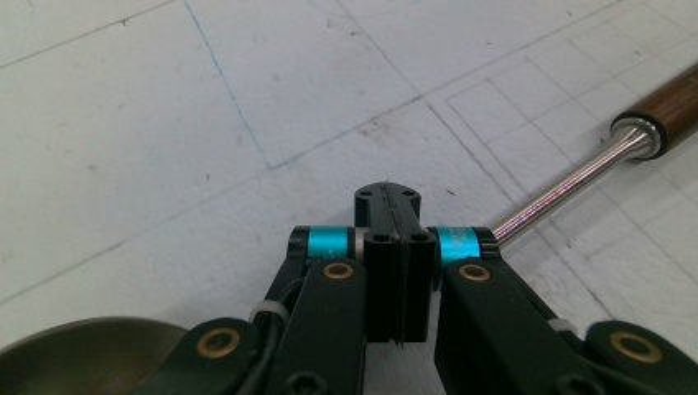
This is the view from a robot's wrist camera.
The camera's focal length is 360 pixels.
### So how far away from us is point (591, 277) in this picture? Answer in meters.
Around 0.100 meters.

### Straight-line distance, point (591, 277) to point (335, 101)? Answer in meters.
About 0.103 meters, straight-line.

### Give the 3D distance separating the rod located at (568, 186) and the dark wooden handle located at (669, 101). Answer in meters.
My estimate is 0.042 meters.

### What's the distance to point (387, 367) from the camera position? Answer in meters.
I'd estimate 0.094 meters.

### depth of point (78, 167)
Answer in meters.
Roughly 0.137 meters.

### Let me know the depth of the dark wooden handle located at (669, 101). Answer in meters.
Its depth is about 0.112 meters.

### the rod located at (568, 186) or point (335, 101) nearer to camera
The rod located at (568, 186) is closer.

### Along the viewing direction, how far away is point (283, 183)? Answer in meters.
Estimated at 0.124 meters.

